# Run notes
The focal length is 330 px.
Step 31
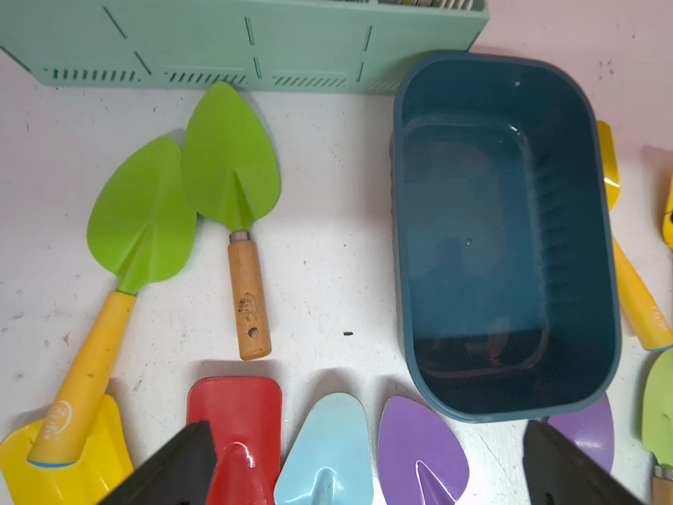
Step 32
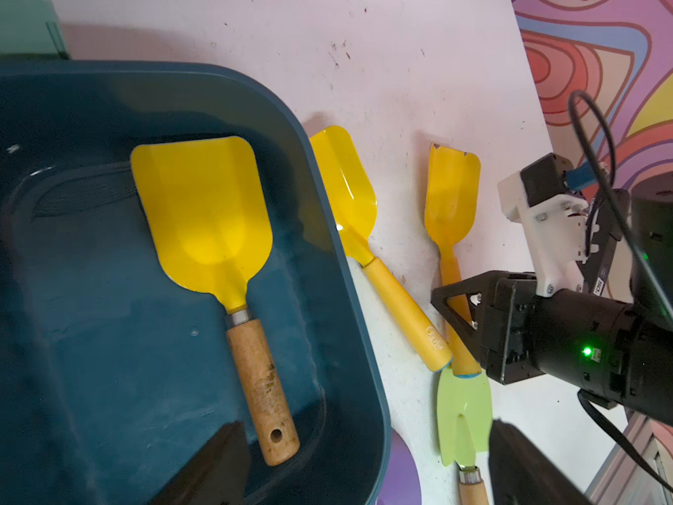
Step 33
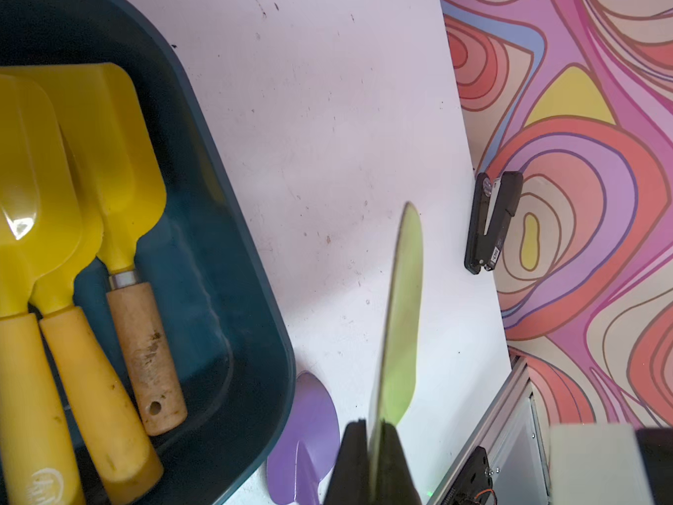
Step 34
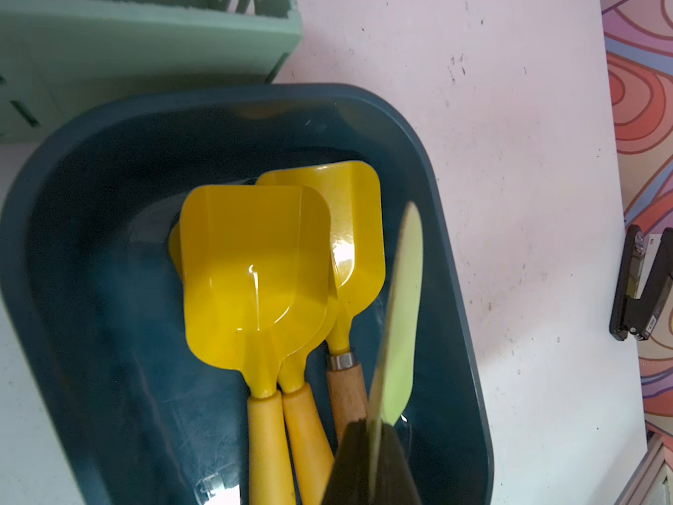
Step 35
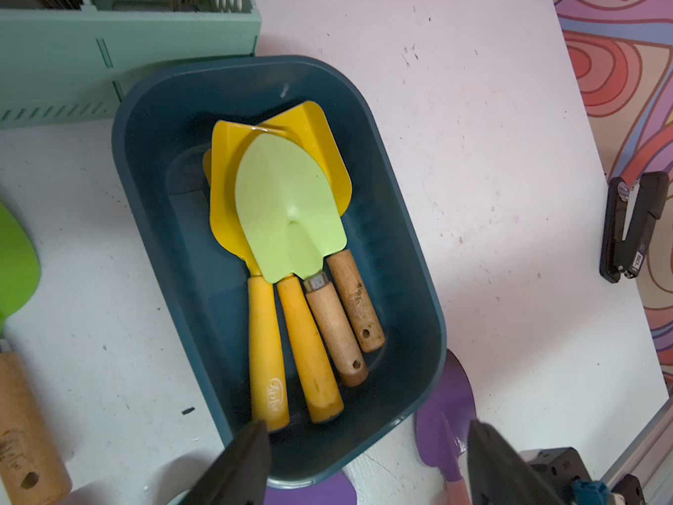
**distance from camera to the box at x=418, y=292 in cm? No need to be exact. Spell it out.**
Twenty-six centimetres.

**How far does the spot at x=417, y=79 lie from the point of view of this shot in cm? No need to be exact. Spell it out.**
Thirty-six centimetres.

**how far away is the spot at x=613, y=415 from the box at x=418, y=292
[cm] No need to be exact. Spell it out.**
Thirty-eight centimetres.

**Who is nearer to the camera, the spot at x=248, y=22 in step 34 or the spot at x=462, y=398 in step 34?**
The spot at x=248, y=22 in step 34.

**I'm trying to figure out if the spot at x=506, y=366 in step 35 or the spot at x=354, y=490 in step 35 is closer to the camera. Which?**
The spot at x=354, y=490 in step 35.

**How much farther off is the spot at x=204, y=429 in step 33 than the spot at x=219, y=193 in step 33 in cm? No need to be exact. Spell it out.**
Four centimetres.

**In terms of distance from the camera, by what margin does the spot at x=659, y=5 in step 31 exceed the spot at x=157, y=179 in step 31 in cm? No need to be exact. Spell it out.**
Eight centimetres.

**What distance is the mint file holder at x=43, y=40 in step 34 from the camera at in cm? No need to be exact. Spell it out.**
Nine centimetres.

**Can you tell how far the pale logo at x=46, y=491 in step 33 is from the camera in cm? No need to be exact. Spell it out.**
Seventeen centimetres.

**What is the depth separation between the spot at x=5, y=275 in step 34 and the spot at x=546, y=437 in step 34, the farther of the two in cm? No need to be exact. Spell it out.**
Twenty-four centimetres.

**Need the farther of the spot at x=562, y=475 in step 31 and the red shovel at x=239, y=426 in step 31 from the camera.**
The red shovel at x=239, y=426 in step 31.

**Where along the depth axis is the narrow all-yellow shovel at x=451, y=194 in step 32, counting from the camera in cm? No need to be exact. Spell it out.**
Thirty-one centimetres.

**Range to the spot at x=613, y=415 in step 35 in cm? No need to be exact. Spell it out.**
Forty centimetres.

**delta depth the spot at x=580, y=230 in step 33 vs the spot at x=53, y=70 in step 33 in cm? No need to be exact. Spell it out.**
Thirty centimetres.

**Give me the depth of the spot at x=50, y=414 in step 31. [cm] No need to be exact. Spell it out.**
Twenty-two centimetres.

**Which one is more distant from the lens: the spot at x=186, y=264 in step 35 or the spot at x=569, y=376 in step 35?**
The spot at x=569, y=376 in step 35.

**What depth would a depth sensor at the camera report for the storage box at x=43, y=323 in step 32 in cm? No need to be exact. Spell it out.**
Eighteen centimetres.

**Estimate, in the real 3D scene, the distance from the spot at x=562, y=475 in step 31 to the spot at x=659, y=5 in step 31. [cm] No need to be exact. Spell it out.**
Fifty-two centimetres.

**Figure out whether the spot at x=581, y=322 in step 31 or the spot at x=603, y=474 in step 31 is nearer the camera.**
The spot at x=603, y=474 in step 31.

